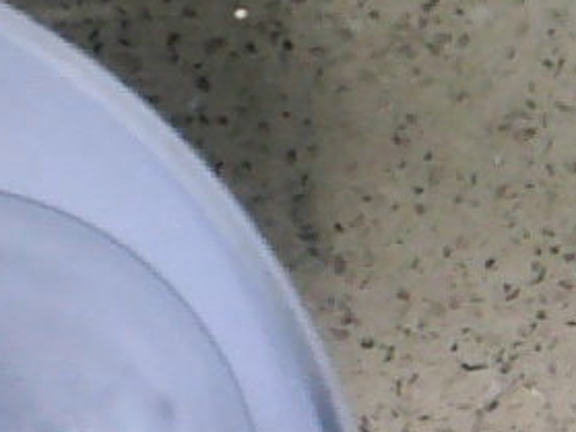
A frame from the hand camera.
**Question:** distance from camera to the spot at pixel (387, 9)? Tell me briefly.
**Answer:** Along the camera's viewing axis, the spot at pixel (387, 9) is 0.179 metres out.

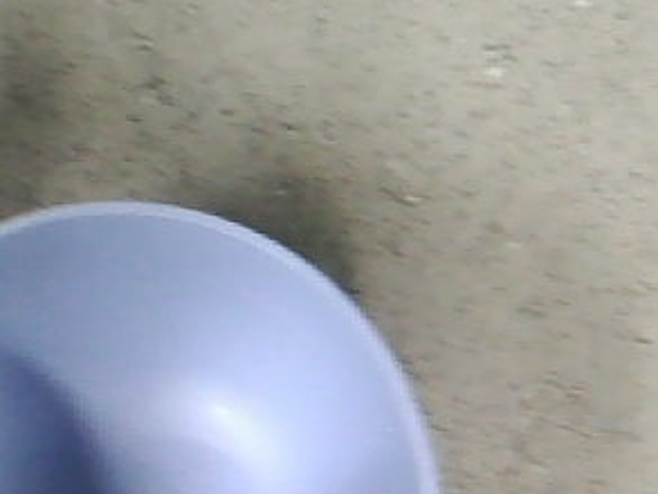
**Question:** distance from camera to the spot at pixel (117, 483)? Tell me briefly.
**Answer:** Along the camera's viewing axis, the spot at pixel (117, 483) is 0.302 metres out.

